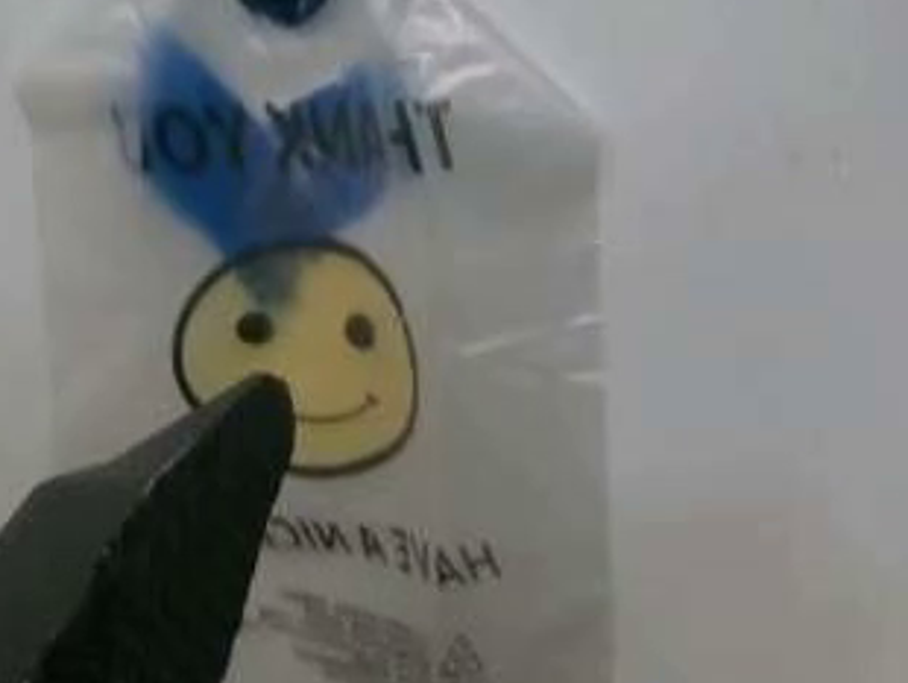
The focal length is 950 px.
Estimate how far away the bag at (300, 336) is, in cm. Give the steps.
Physical span ≈ 27.3 cm
Opposite edges: (51, 342), (602, 329)
Span in the image = sqrt((602 - 51)^2 + (342 - 329)^2) = 551 px
Depth = focal length * physical span / span in the image = 950 * 27.3 / 551 = 47.1 cm
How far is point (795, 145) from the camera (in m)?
0.405
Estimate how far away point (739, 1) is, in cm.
39.6
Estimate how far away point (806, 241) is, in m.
0.412
